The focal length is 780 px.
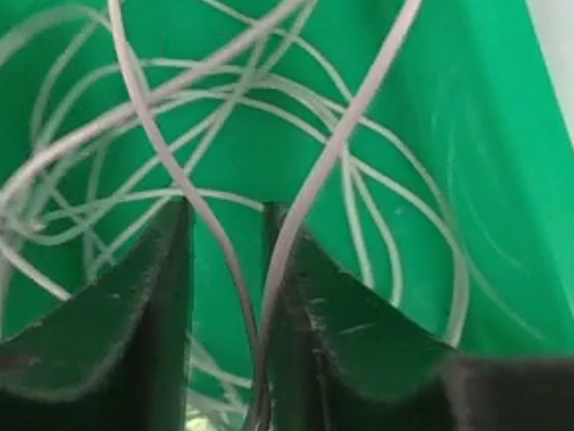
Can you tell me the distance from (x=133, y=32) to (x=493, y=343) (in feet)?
0.383

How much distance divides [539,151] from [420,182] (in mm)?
70

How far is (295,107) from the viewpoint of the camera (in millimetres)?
199

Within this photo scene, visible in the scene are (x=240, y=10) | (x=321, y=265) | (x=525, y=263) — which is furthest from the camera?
(x=240, y=10)

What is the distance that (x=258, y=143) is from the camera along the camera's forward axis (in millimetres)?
201

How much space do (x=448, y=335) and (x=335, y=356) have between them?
12.1cm

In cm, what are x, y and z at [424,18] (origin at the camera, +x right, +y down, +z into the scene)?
(2.7, -3.9, 15.2)

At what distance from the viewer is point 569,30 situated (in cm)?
20.1

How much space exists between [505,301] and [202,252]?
0.257 ft

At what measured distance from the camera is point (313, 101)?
19.7 centimetres

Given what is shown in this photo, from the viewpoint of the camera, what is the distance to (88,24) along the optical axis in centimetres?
19.5

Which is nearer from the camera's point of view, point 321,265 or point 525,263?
point 321,265

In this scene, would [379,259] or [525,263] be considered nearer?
[525,263]

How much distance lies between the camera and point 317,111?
0.197 meters

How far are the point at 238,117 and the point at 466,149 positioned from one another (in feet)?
0.225

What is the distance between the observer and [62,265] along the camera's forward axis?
7.58 inches

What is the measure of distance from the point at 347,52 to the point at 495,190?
0.225 ft

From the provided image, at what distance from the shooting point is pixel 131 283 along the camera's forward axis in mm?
101

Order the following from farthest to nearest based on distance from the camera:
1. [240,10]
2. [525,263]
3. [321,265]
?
[240,10]
[525,263]
[321,265]

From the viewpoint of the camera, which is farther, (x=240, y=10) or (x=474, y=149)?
(x=240, y=10)

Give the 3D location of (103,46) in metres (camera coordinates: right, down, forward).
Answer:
(-0.048, -0.044, 0.198)

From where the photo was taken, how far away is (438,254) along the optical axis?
196 mm

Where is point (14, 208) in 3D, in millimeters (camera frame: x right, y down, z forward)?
(-57, -1, 158)
